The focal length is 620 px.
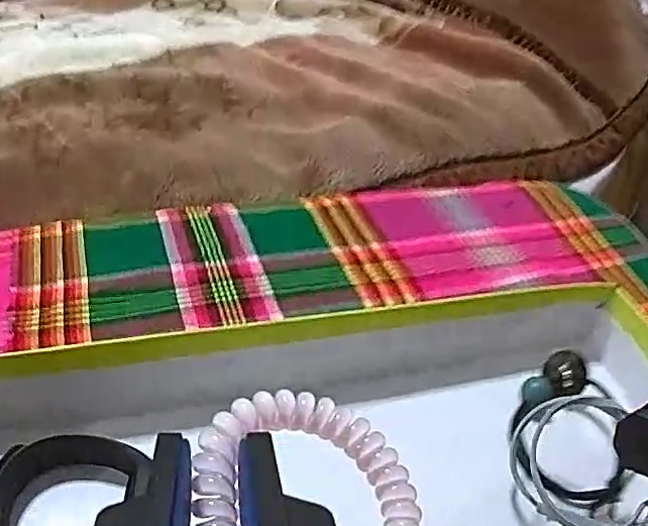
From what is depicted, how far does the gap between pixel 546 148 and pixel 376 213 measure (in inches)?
15.62

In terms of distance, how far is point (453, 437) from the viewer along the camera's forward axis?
215 millimetres

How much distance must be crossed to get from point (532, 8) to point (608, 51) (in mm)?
120

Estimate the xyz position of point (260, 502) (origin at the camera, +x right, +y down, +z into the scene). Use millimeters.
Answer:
(-9, 38, 93)

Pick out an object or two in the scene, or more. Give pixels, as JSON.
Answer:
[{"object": "black band", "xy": [24, 475]}, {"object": "pink coil band", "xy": [393, 475]}]

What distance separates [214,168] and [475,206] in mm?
206

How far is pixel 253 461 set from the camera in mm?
106

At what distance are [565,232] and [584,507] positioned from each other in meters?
0.19

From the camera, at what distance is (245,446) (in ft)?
0.37

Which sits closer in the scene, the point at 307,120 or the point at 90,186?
the point at 90,186

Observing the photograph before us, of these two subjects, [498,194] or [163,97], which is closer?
[498,194]

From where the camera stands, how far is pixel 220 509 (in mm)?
115

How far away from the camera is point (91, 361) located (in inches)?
7.20

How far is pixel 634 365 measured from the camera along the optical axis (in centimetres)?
24.3

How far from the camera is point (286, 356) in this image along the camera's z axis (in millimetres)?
208

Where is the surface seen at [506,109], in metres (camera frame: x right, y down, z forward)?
(0.203, -0.166, 0.645)

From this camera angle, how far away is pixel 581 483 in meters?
0.21

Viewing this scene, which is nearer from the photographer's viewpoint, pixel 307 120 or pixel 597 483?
pixel 597 483
